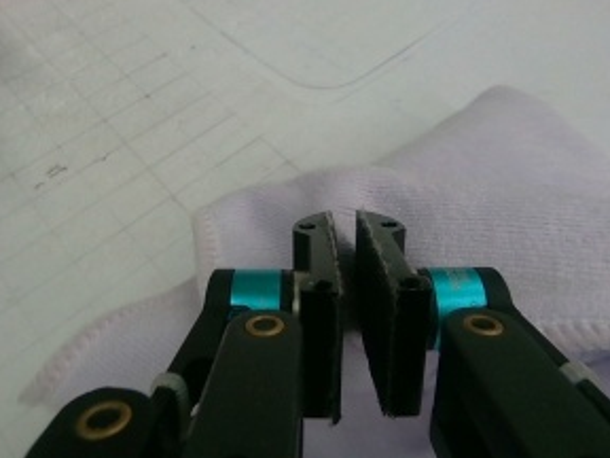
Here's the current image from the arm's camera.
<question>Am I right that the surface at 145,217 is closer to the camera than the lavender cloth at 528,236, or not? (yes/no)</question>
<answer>no</answer>
